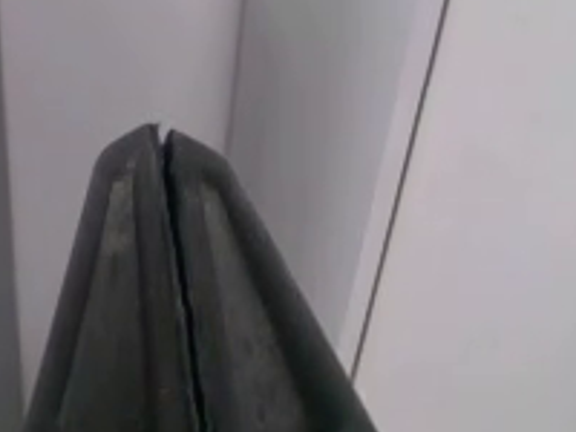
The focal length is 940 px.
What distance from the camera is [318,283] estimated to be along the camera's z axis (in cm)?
47.9

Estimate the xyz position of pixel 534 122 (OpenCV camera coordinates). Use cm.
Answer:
(8.8, -3.5, 38.6)

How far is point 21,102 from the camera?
657 mm

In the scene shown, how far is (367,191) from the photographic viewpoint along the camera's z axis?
404 mm

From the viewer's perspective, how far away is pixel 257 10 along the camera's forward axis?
594 mm

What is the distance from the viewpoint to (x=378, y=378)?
46.8cm

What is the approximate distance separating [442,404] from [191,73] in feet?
0.968

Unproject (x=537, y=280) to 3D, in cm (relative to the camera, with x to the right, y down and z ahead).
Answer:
(10.2, 2.7, 44.4)

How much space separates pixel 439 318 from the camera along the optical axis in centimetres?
44.9

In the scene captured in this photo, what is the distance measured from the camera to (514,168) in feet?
1.307

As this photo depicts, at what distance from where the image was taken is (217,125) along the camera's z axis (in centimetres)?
70.5

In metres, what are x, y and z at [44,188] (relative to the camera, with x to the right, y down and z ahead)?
(-0.184, -0.021, 0.705)

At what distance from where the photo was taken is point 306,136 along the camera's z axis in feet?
1.621
